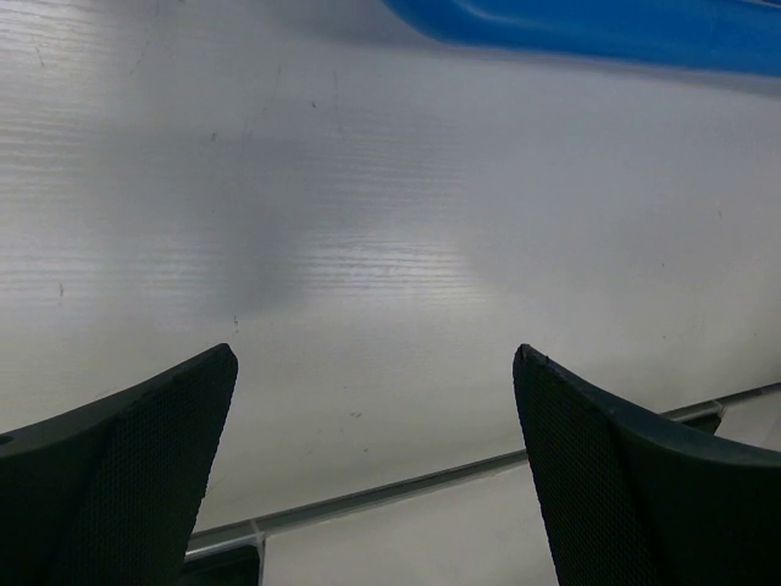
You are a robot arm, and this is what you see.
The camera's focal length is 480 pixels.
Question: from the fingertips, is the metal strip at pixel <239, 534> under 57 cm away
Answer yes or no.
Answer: Yes

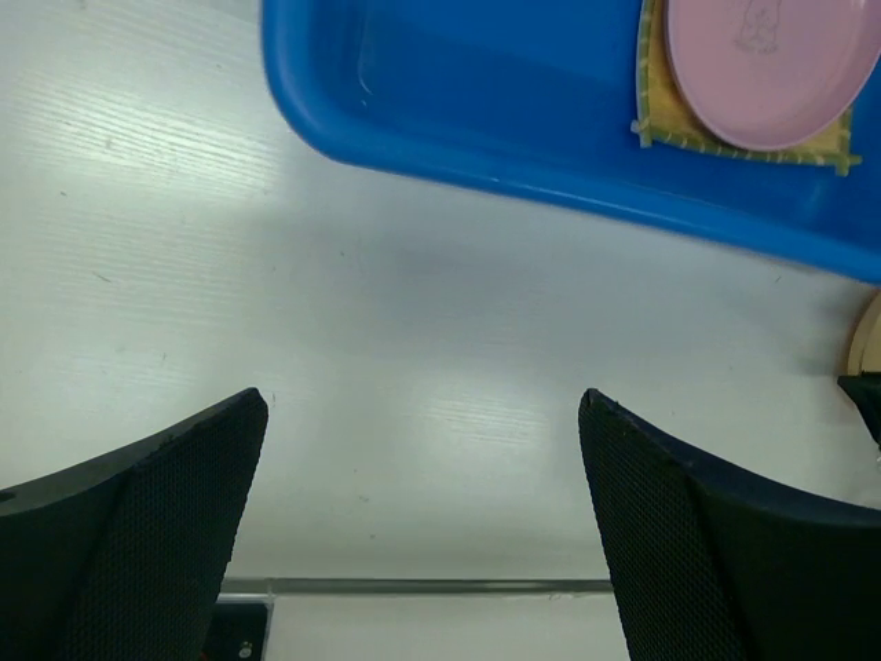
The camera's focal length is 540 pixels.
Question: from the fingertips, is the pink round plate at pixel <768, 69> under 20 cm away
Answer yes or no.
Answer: No

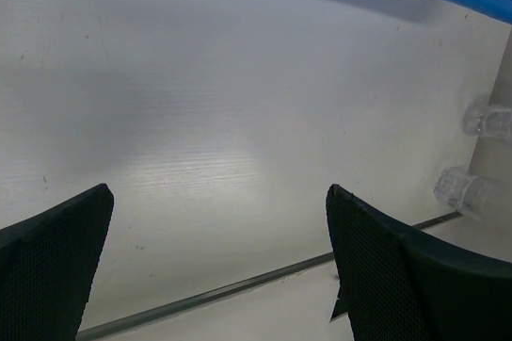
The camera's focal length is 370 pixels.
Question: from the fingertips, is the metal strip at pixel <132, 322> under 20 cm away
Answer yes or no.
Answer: No

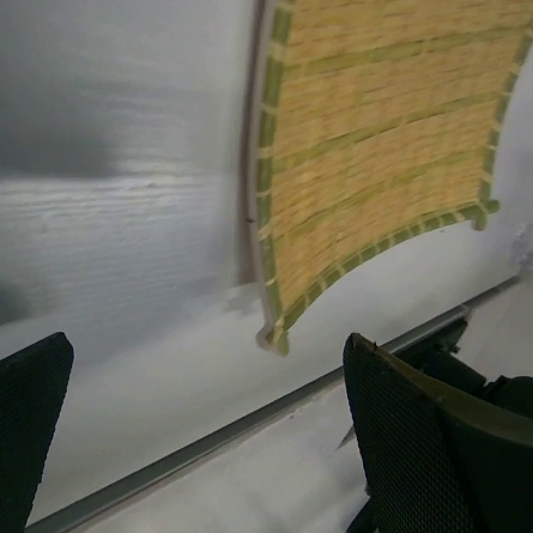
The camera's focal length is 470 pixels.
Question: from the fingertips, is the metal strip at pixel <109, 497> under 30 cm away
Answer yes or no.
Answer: Yes

